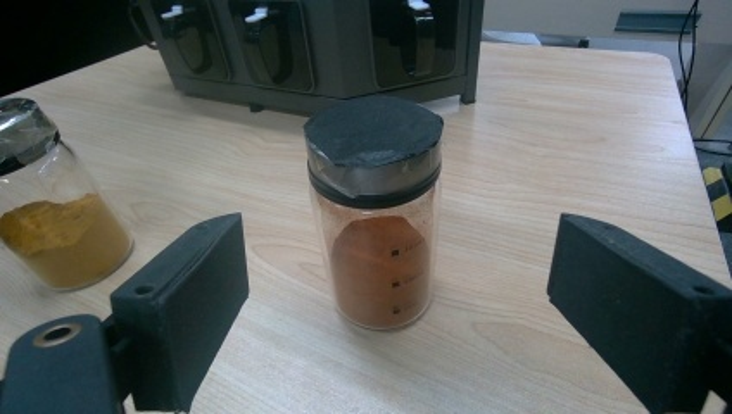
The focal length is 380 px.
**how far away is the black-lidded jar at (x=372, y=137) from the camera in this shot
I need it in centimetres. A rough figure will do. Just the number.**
16

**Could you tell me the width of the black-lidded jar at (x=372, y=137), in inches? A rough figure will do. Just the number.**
2

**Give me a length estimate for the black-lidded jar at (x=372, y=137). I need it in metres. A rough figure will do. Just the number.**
0.12

